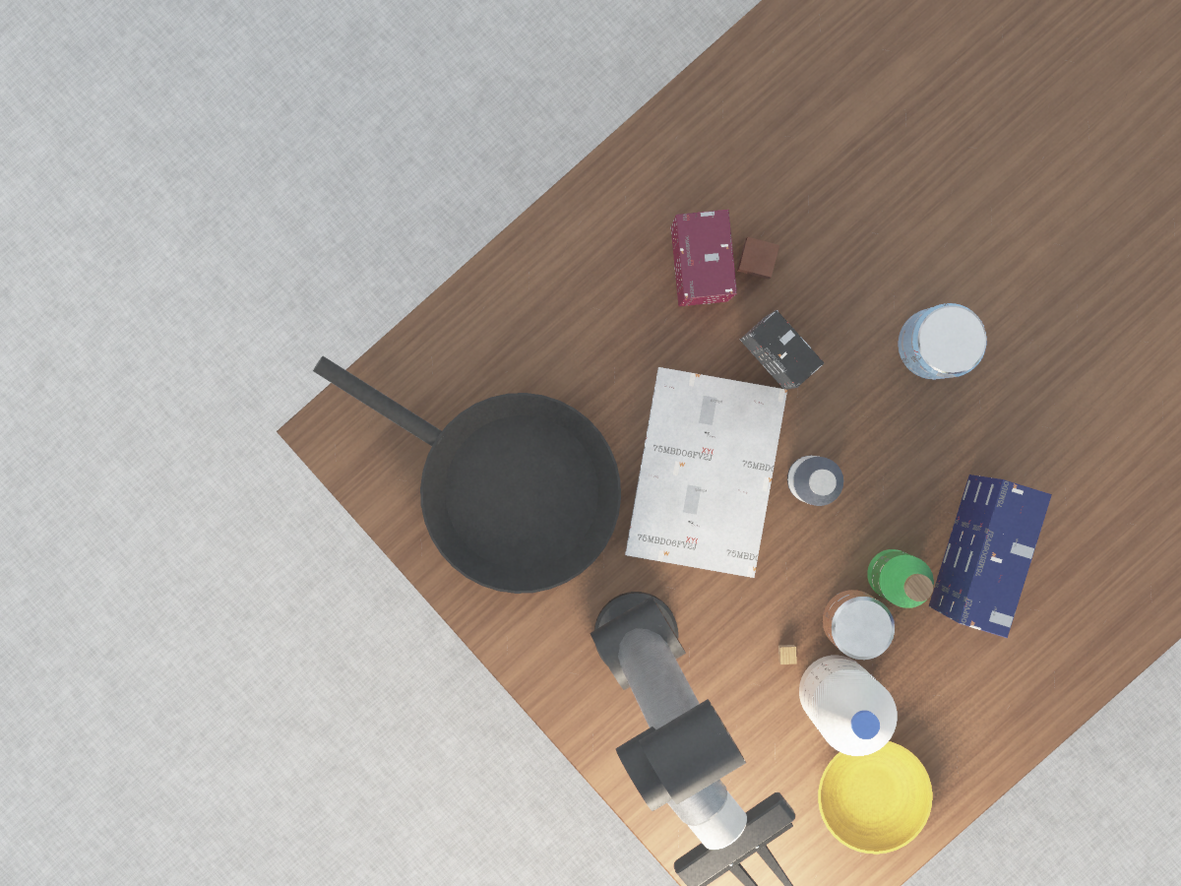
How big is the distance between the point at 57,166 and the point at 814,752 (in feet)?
4.867

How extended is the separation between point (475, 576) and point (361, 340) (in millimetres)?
791

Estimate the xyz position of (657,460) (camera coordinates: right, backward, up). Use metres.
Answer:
(0.081, -2.734, -0.021)

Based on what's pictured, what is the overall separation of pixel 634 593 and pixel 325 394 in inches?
17.52

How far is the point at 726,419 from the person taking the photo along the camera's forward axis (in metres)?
2.733

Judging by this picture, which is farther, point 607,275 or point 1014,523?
point 607,275

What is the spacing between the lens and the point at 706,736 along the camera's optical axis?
231.2cm

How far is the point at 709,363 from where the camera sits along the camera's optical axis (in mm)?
2755

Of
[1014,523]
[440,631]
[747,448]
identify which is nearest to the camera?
[1014,523]

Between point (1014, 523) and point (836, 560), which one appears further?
point (836, 560)

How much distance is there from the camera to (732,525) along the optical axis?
2.735 m

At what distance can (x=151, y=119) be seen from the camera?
3411mm

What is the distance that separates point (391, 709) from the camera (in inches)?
134.67

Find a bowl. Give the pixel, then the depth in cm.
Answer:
[875, 798], 275.6 cm

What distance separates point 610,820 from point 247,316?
0.935m

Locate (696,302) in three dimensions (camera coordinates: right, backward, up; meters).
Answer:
(0.126, -2.697, 0.167)

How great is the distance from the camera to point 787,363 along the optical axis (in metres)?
2.580

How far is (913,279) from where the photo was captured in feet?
9.034

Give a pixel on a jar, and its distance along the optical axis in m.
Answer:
(942,342), 2.605 m
